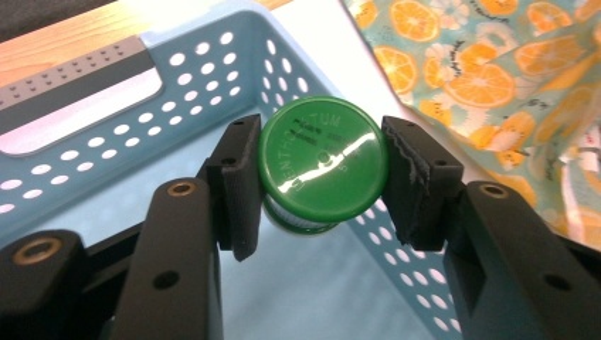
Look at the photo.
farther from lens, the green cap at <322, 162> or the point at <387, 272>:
the point at <387, 272>
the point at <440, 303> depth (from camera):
16.5 cm
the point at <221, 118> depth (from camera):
22.9 cm
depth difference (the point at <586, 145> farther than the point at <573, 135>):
3.4 cm
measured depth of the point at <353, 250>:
20.5 cm
